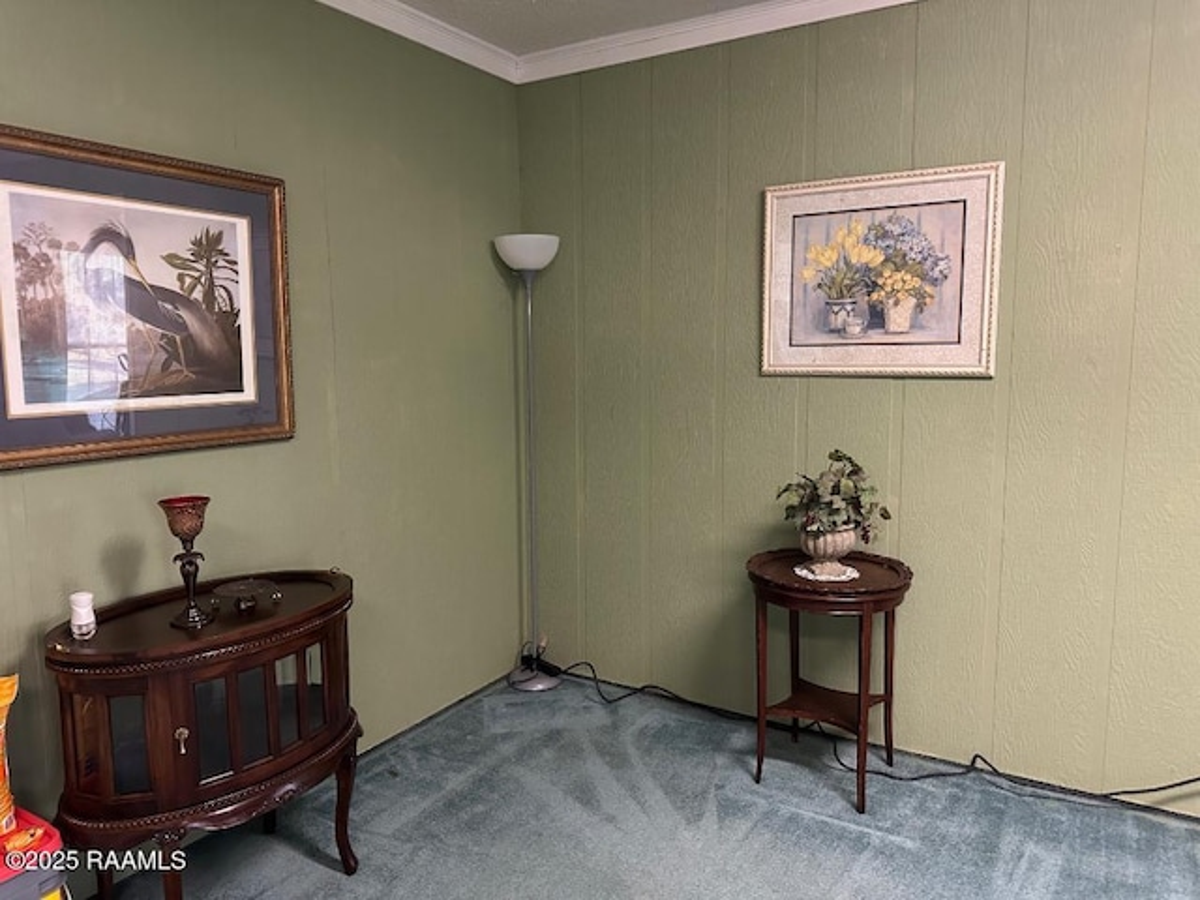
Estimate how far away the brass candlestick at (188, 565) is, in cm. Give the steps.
Edges: (183, 495), (186, 629)
Actual span: about 31.5 cm
Span in the image = sqrt((186 - 183)^2 + (629 - 495)^2) = 134 px
Focal length: about 850 px
Depth = focal length * actual span / span in the image = 850 * 31.5 / 134 = 199.8 cm
